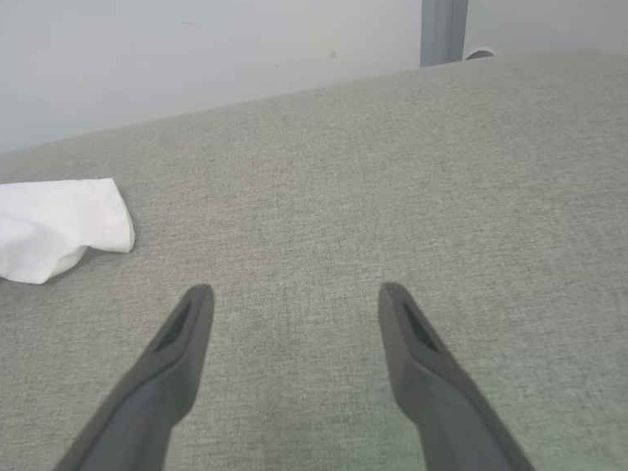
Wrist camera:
> Let me check the distance from the spot at pixel column 613, row 184 to the spot at pixel column 254, row 263. Give it in cm. Roughly is fine. Just the number.
18
> Give me the range from the camera to the spot at pixel column 397, row 209. Give it in cm. Roughly is fine. Just the number.
21
> i need the depth for the spot at pixel column 281, row 83
Give it in cm. Roughly is fine. Just the number.
48
